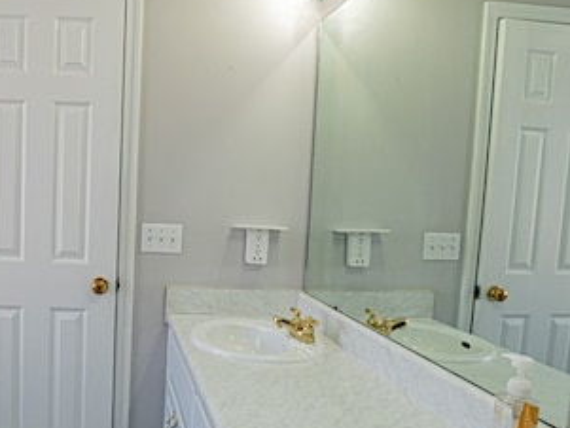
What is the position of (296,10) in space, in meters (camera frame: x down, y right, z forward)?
(-0.80, 0.01, 2.10)

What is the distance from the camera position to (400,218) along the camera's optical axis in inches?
64.8

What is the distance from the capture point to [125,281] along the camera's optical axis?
74.1 inches

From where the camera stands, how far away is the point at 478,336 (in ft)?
4.16

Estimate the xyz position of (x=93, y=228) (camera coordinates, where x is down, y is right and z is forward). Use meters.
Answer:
(0.05, -0.76, 1.83)

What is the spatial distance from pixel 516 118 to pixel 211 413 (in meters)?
0.93

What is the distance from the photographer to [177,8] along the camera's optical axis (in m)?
1.94

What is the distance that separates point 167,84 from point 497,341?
1.41 meters

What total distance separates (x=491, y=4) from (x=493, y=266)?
591 millimetres

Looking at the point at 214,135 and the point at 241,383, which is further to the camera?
the point at 214,135

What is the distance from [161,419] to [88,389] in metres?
0.34

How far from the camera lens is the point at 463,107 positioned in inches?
55.0

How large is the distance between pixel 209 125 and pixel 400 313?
1001 millimetres

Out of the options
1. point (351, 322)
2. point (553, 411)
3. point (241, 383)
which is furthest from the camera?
point (351, 322)

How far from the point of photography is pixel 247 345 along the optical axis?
1847mm

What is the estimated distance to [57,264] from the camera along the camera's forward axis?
180cm

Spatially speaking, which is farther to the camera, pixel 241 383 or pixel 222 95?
pixel 222 95

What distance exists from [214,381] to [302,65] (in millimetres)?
1348

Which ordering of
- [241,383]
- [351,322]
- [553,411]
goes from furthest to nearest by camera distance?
[351,322]
[241,383]
[553,411]

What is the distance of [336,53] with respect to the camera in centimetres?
202

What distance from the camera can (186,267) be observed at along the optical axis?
197cm

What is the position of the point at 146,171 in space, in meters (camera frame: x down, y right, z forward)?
(-0.17, -0.56, 1.91)
